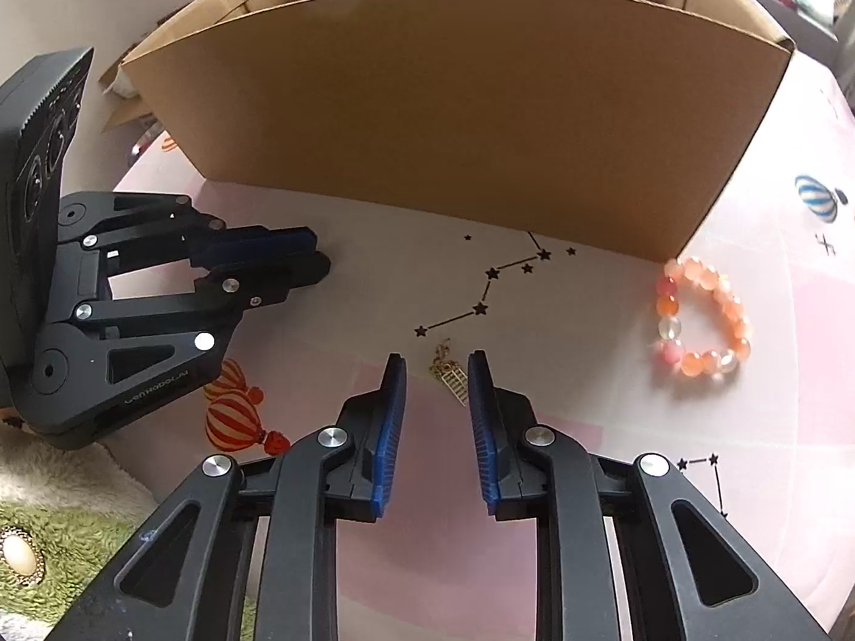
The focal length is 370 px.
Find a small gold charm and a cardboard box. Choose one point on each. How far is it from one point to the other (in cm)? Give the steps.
Small gold charm: at (443, 368), depth ~ 14.4 cm
Cardboard box: at (571, 80), depth ~ 9.0 cm
Difference in the image plane ~ 9.8 cm
Depth difference = 14.4 - 9.0 = 5.4 cm
Straight-line distance = sqrt(difference in the image plane**2 + depth difference**2) = sqrt(9.8**2 + 5.4**2) = 11.2 cm
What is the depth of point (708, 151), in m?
0.09
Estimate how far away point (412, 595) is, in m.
0.10
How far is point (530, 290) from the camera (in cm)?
15.3
